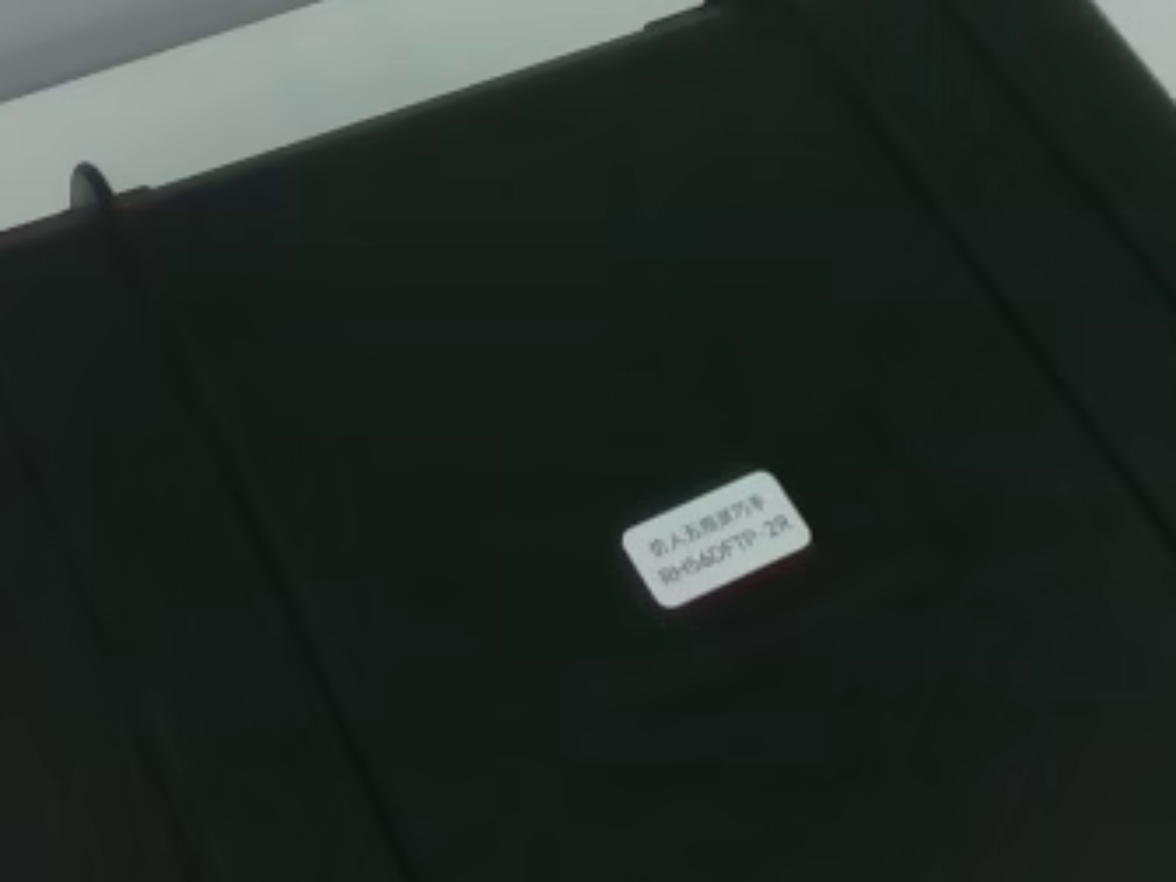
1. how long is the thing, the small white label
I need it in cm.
2.7 centimetres
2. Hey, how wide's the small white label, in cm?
1.4 centimetres
